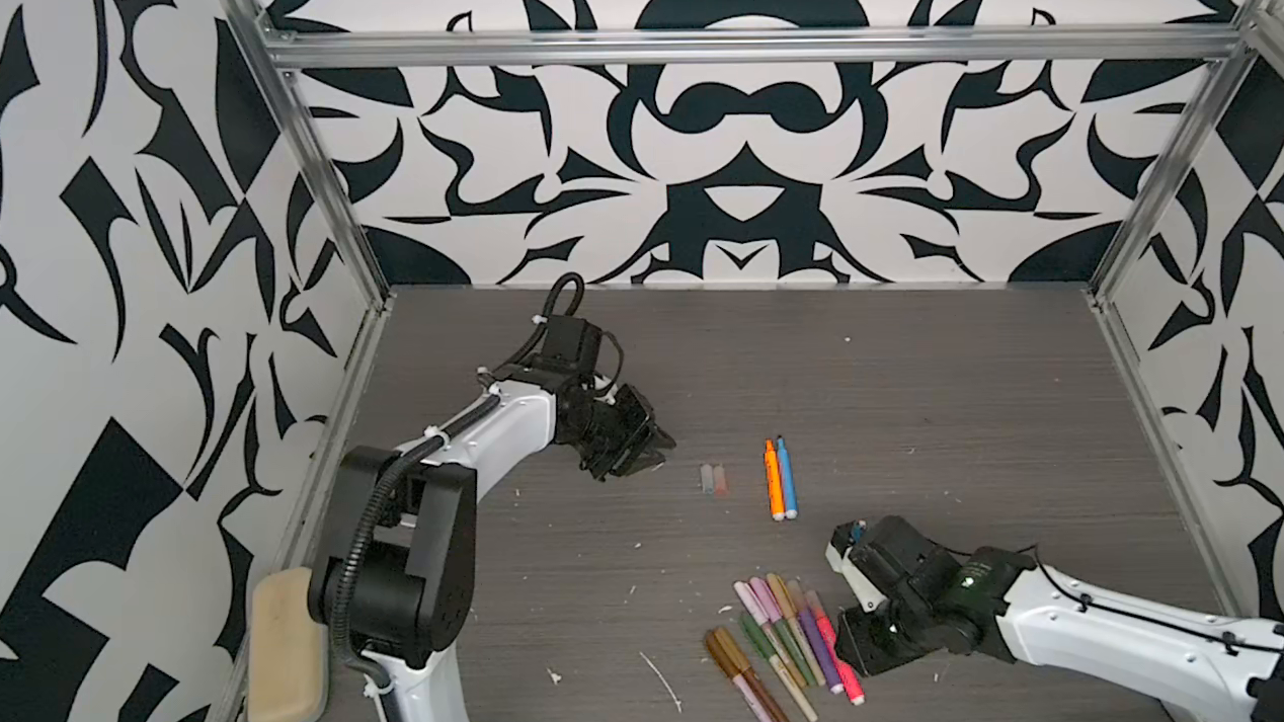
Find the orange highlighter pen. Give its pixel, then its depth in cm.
(776, 482), 99.2 cm
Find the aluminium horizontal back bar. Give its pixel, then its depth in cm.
(269, 41), 92.8 cm
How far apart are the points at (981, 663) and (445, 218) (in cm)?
95.5
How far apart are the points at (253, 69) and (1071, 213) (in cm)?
115.2
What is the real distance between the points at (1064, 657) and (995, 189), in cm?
77.2
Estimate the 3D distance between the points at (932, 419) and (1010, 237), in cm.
35.2
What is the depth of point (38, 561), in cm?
64.1
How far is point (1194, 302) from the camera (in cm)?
106.1
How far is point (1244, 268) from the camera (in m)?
0.961
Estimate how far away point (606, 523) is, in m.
0.974
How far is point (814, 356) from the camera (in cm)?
123.1
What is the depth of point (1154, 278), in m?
1.156
